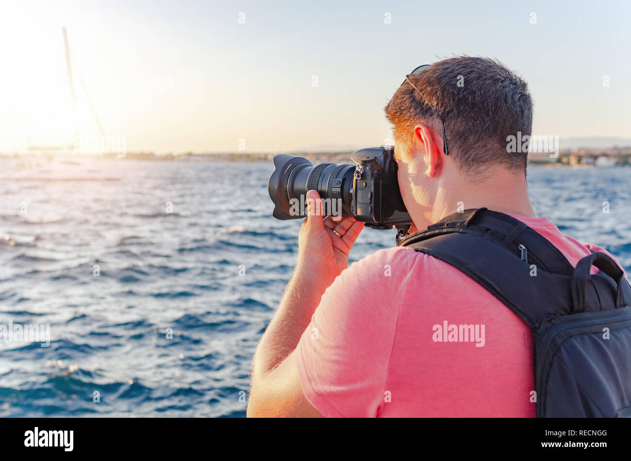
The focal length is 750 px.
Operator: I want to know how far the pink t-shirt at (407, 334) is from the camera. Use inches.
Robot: ~32.3 inches
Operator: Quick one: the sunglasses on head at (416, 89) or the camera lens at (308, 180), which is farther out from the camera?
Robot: the camera lens
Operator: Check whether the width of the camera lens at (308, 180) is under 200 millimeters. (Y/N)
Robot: Y
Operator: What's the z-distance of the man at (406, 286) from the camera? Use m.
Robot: ~0.820 meters
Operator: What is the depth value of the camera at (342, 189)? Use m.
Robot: ~1.229 meters
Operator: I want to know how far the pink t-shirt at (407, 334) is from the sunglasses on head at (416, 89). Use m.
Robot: ~0.330 meters
